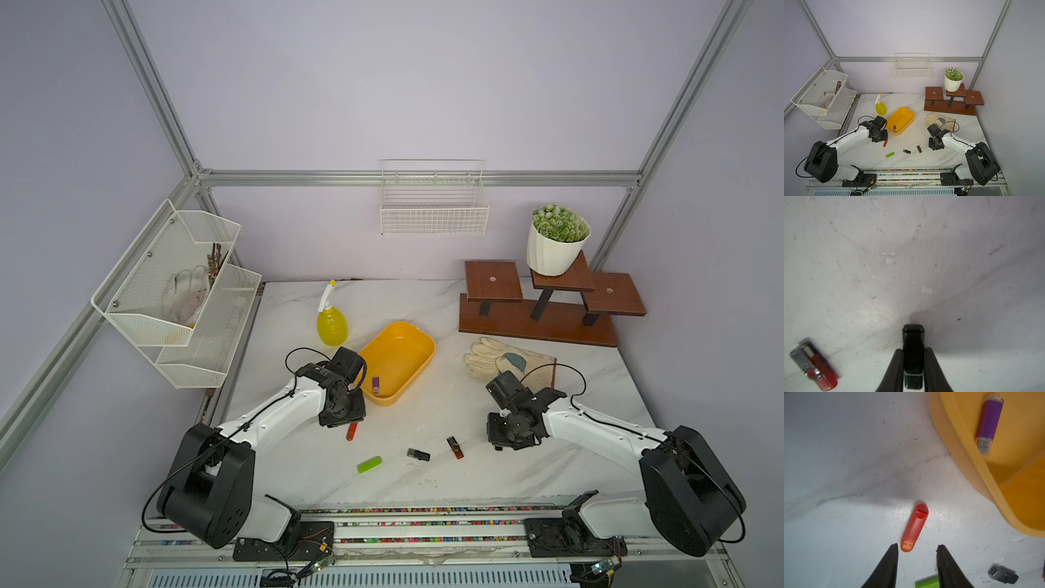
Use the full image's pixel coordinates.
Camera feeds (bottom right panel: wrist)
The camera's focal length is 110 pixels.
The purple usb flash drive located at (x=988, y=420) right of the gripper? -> Yes.
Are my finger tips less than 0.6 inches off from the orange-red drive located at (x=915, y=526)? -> No.
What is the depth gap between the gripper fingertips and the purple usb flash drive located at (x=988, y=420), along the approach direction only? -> Still 6.0 centimeters.
